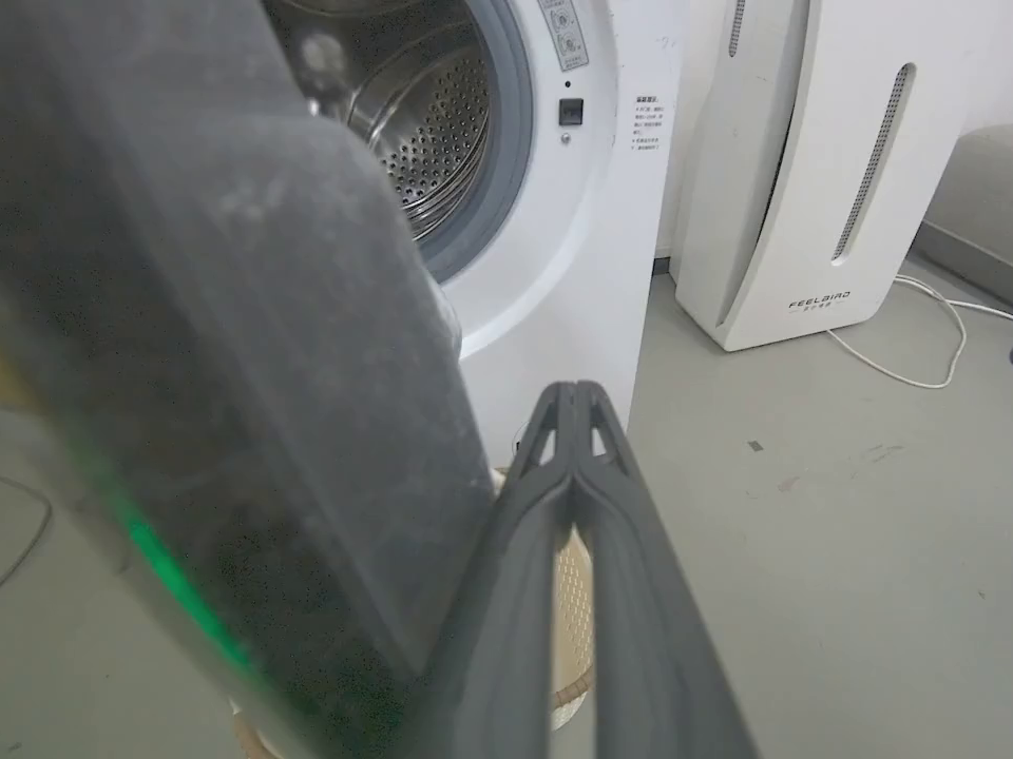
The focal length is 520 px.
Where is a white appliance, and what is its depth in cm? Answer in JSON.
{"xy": [835, 103], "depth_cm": 70.1}
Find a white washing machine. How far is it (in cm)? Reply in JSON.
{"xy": [501, 96], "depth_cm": 42.0}
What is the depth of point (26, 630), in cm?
52.7
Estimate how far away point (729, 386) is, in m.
0.916
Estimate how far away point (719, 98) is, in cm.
82.8
